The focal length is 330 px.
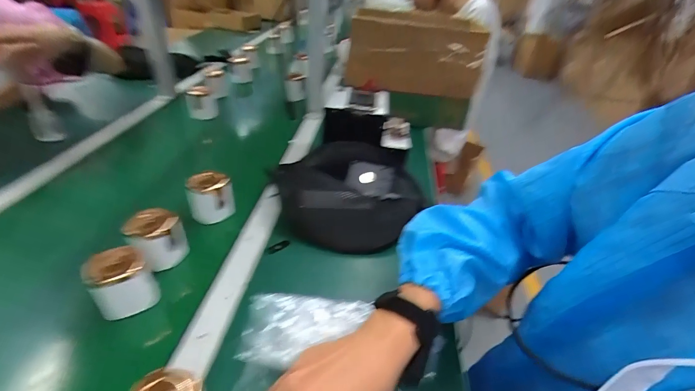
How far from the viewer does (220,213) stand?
0.59m

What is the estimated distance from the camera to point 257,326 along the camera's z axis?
379mm

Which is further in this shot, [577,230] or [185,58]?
[185,58]

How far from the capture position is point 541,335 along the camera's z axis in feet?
1.07

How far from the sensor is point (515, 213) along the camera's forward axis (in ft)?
1.16

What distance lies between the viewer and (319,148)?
660mm

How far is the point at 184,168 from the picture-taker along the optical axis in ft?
3.43

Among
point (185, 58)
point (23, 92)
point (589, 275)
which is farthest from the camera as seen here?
point (185, 58)

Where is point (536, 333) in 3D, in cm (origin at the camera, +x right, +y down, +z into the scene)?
(18.6, 13.6, 32.9)

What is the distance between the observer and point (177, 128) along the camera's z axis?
0.92 m

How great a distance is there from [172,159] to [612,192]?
3.456 feet

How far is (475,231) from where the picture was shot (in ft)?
1.19

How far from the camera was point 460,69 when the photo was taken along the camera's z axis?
2.789ft

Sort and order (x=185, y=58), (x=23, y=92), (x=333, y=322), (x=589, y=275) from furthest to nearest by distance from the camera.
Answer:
(x=185, y=58), (x=23, y=92), (x=333, y=322), (x=589, y=275)

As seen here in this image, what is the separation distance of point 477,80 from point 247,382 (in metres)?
0.88

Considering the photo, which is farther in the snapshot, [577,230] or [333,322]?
[333,322]

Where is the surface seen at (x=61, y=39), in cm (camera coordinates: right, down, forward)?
(-57.4, -31.4, 67.0)

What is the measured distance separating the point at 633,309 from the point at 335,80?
114.4 centimetres

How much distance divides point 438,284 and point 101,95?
1.35 metres

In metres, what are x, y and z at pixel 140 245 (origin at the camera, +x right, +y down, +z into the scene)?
(-0.281, 0.068, 0.452)

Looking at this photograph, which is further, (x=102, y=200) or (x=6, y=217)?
(x=102, y=200)

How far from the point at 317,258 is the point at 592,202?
368 millimetres

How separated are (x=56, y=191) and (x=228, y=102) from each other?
501mm
